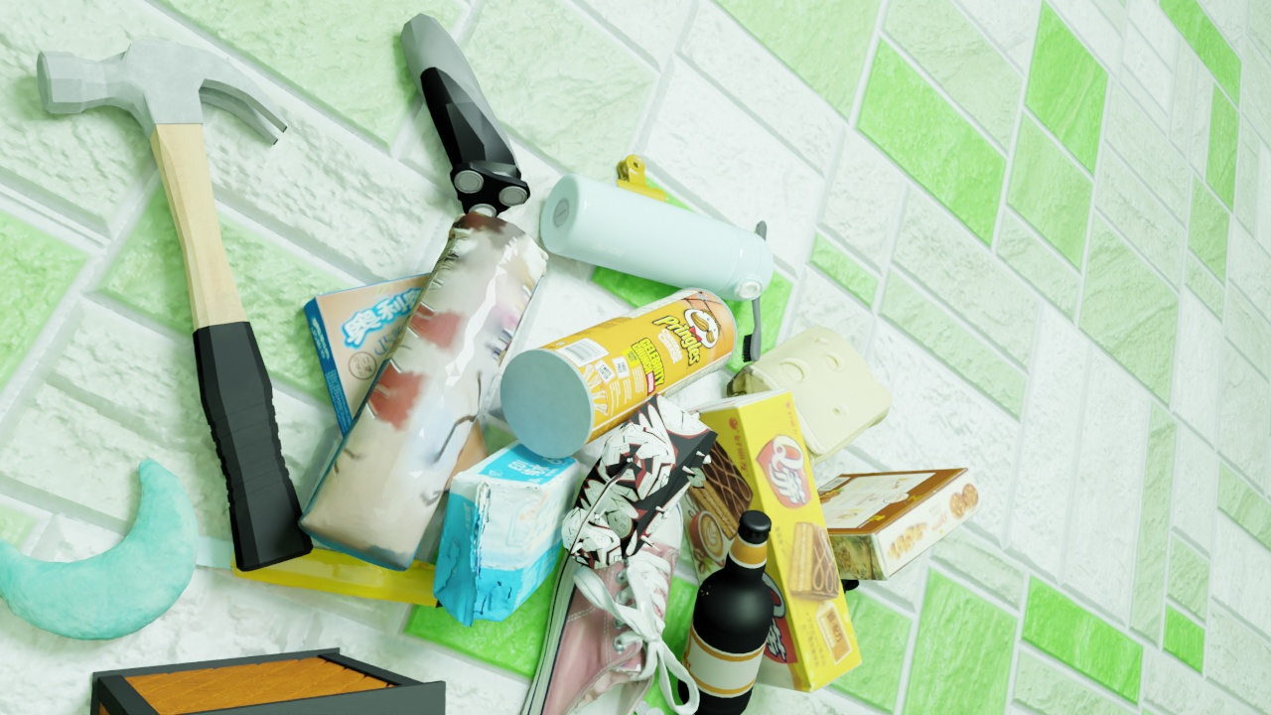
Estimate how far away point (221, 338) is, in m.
0.543
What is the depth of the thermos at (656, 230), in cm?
76.6
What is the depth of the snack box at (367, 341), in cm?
63.0
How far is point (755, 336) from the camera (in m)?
0.827
